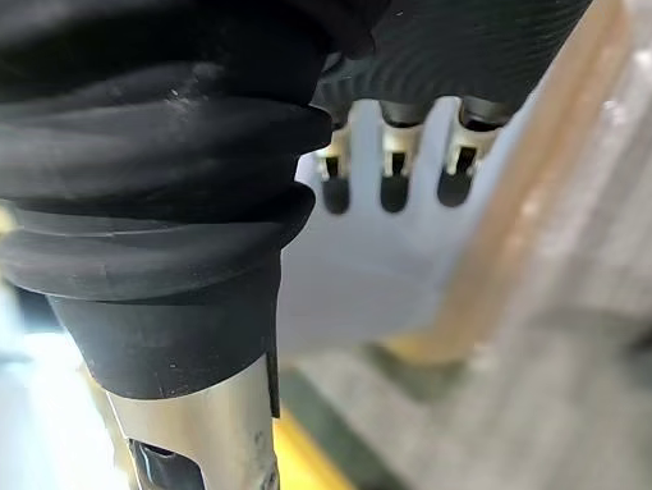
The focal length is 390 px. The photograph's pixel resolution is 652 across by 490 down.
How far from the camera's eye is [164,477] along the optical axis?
7.4 centimetres

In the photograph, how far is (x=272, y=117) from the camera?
54 millimetres

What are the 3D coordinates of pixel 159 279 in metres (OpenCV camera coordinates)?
(-0.023, 0.005, 0.054)

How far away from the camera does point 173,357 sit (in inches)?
2.50

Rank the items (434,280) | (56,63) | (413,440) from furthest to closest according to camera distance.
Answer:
(413,440) → (434,280) → (56,63)

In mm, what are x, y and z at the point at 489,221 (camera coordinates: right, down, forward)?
(206, -29, 483)

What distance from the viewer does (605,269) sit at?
0.497 m

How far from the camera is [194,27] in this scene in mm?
45

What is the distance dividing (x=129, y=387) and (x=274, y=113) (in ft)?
0.166

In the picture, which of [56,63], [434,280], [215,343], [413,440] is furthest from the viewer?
[413,440]

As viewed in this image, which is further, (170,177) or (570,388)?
(570,388)

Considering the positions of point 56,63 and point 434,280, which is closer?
point 56,63

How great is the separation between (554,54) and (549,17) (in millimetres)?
19

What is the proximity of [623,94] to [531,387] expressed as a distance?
16.34 inches

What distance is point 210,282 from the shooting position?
5.8cm

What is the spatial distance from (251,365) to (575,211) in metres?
0.584

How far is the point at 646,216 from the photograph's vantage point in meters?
0.475

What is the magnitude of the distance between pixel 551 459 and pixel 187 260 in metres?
0.629

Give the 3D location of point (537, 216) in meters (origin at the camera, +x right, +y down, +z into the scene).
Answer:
(0.307, -0.041, 0.553)

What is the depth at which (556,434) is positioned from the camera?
507 millimetres

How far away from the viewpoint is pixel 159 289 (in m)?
0.055

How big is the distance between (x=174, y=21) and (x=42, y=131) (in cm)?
2.0
